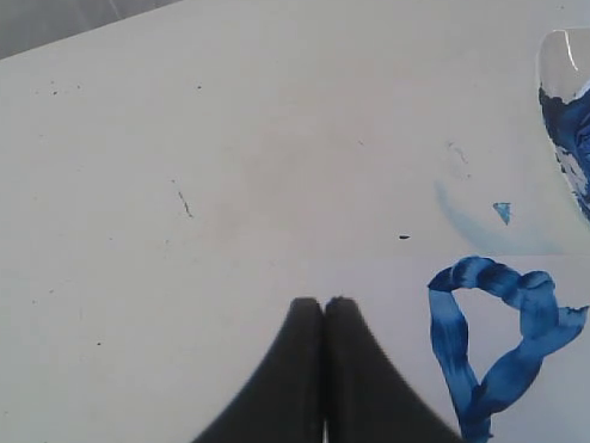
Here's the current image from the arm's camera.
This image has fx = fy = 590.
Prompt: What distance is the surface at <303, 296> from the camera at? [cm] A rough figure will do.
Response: 41 cm.

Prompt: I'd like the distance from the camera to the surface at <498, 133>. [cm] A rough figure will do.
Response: 49 cm.

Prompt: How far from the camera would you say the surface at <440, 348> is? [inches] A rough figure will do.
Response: 15 in.

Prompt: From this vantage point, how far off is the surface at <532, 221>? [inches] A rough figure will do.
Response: 17 in.

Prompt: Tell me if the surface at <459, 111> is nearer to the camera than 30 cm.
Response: No.

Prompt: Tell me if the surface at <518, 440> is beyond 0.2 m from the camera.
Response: Yes.

